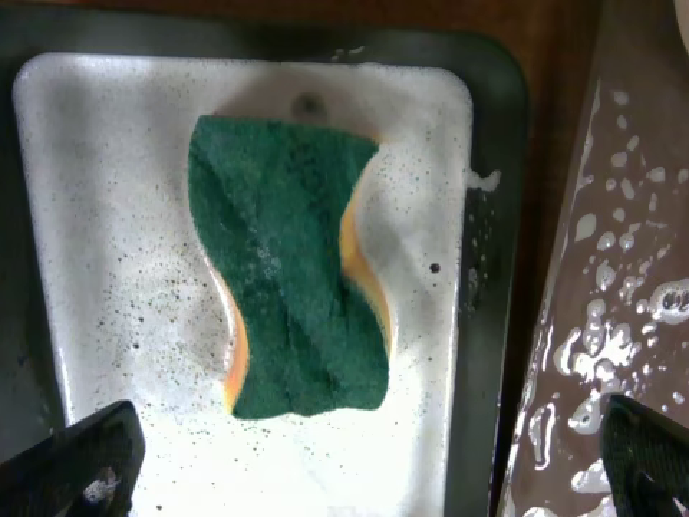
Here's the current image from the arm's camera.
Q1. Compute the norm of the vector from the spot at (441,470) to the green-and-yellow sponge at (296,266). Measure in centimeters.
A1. ~14.4 cm

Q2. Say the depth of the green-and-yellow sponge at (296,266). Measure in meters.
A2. ~0.175 m

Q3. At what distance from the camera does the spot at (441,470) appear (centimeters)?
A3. ~24.0 cm

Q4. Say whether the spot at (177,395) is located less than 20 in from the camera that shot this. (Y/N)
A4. Y

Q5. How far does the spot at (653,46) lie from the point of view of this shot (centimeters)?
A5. ~20.0 cm

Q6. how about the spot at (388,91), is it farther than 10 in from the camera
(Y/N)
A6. N

